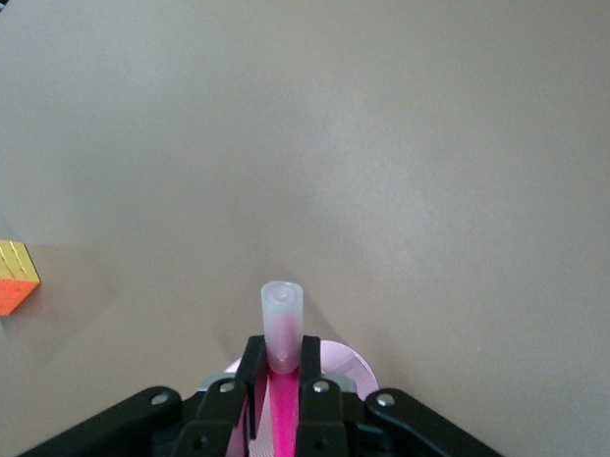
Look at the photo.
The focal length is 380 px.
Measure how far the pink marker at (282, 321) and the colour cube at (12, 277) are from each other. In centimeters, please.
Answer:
39 centimeters
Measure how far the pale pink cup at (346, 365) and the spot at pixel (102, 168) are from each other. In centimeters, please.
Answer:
33 centimeters
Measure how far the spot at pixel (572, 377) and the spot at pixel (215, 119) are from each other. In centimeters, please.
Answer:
35 centimeters
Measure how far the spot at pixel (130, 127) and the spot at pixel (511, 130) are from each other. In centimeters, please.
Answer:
37 centimeters
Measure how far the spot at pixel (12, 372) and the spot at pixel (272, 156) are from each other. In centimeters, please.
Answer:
37 centimeters
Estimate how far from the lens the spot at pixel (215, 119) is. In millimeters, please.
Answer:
372 millimeters
